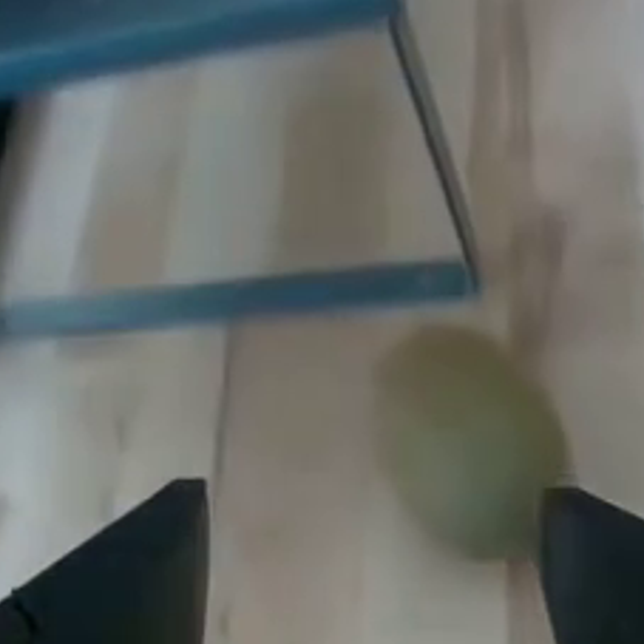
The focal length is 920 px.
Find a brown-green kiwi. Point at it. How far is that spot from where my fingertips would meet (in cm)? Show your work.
Where the fingertips would meet: pixel (377, 520), depth ≈ 11.0 cm
Brown-green kiwi: pixel (469, 435), depth ≈ 25.6 cm
Forward = object depth - fingertip depth = 25.6 - 11.0 = 14.6 cm
Right of the fingertips ≈ 3.9 cm
Down from the fingertips ≈ 0.2 cm
Total distance = sqrt(forward^2 + right^2 + down^2) = sqrt(14.6^2 + 3.9^2 + 0.2^2) = 15.1 cm
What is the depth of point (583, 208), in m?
0.309
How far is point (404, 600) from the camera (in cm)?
27.2
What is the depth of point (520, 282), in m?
0.305
